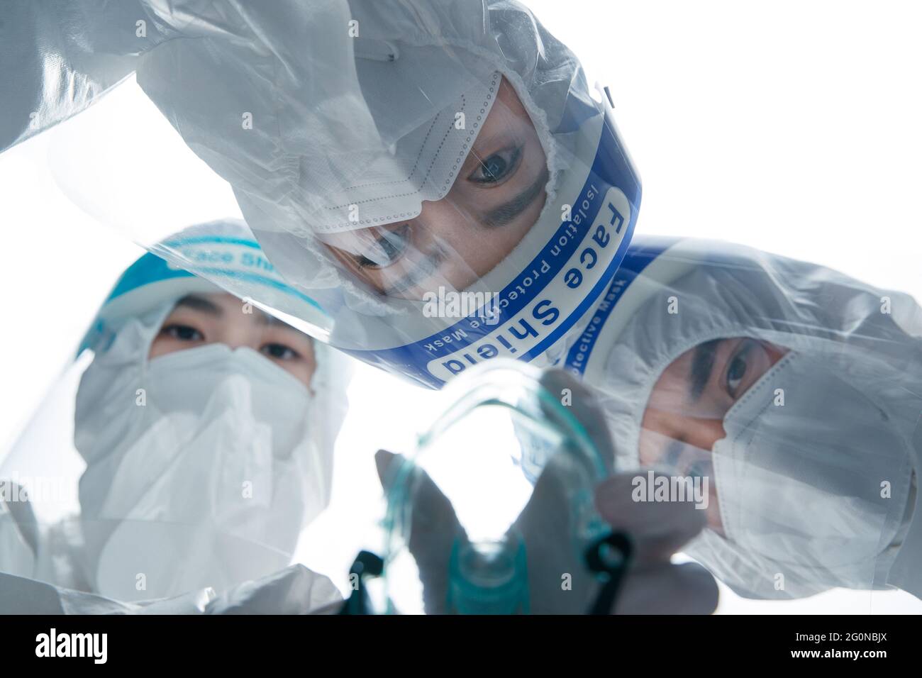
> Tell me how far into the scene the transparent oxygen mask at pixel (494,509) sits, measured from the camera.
15.1 in, roughly.
